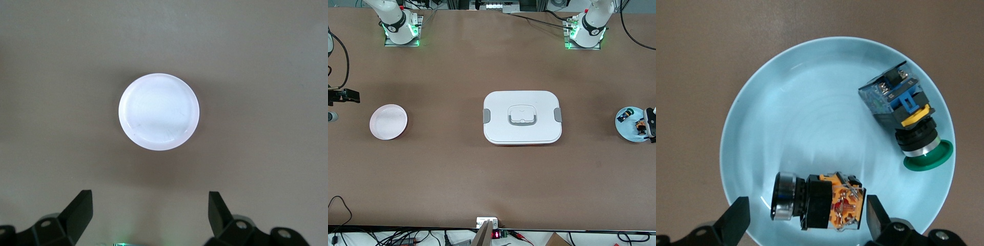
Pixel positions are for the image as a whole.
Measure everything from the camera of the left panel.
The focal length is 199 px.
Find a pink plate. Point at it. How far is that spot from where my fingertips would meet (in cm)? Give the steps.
Where the fingertips would meet: pixel (152, 195), depth ≈ 16.4 cm
Pink plate: pixel (159, 112), depth ≈ 46.9 cm
Forward = object depth - fingertip depth = 46.9 - 16.4 = 30.5 cm
Right of the fingertips ≈ -0.4 cm
Down from the fingertips ≈ -8.8 cm
Total distance = sqrt(forward^2 + right^2 + down^2) = sqrt(30.5^2 + (-0.4)^2 + (-8.8)^2) = 31.7 cm
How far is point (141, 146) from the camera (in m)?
0.505
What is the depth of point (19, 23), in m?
0.407
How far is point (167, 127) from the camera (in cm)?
48.2
